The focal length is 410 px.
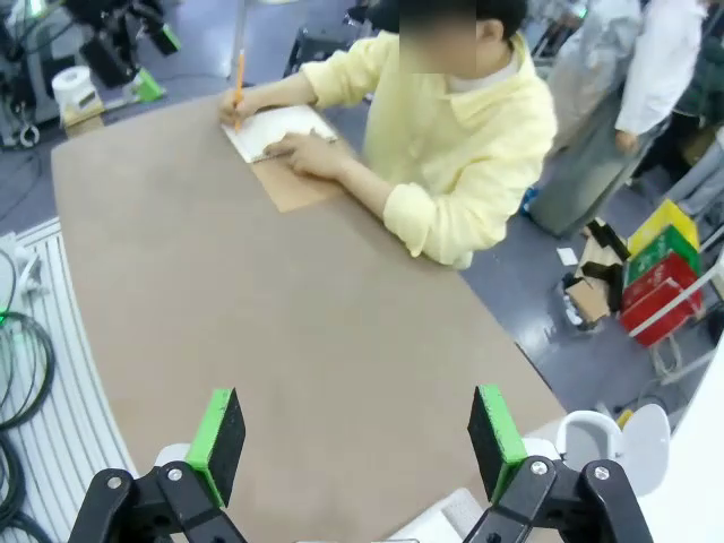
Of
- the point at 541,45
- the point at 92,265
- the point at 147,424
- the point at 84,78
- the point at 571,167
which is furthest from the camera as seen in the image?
the point at 541,45

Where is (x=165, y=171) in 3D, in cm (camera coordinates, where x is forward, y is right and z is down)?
(68.7, -36.6, -20.6)

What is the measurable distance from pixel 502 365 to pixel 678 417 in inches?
52.95

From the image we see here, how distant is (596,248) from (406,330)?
2251 millimetres

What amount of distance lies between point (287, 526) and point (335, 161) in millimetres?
595

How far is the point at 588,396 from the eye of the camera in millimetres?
1731

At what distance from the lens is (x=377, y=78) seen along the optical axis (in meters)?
0.85

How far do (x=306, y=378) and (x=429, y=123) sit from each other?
0.52 meters

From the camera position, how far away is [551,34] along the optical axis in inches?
122.36

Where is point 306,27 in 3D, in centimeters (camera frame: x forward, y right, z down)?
(202.5, -32.4, -145.2)

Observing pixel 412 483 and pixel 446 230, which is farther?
pixel 446 230

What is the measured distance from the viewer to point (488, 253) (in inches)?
81.07

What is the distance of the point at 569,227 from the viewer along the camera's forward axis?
2190 millimetres

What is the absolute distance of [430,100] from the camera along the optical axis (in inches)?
28.23

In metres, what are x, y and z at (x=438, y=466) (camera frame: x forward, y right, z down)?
(0.525, 0.104, 0.254)

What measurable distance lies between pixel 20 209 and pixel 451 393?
2054 mm

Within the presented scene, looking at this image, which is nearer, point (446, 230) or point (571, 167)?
point (446, 230)

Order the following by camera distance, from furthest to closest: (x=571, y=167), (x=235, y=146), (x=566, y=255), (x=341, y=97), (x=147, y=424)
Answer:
(x=566, y=255) → (x=571, y=167) → (x=341, y=97) → (x=235, y=146) → (x=147, y=424)

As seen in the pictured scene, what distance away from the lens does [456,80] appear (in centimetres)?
67.4

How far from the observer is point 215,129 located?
775 mm

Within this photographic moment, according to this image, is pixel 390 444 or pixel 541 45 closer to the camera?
pixel 390 444

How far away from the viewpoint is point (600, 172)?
1776 millimetres

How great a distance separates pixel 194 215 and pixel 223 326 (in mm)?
215
